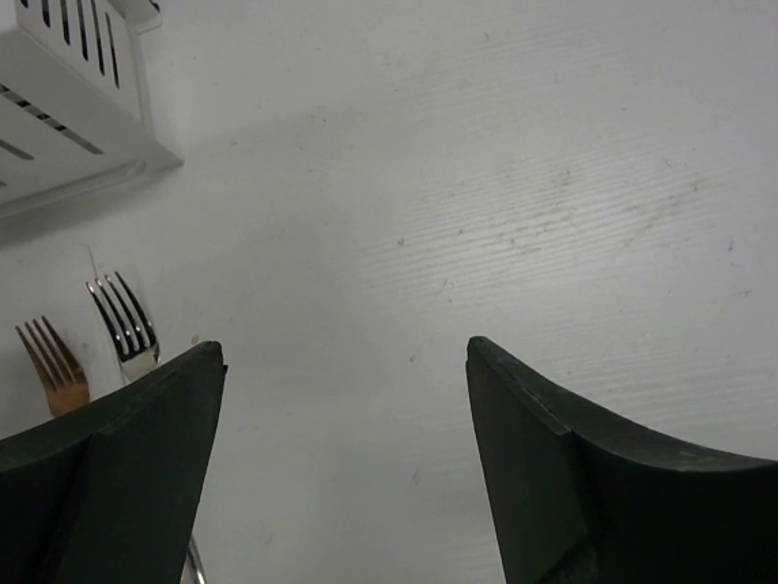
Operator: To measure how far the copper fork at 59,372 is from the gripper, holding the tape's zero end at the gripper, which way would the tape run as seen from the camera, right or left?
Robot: Left.
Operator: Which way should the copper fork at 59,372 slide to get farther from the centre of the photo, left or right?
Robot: Left.
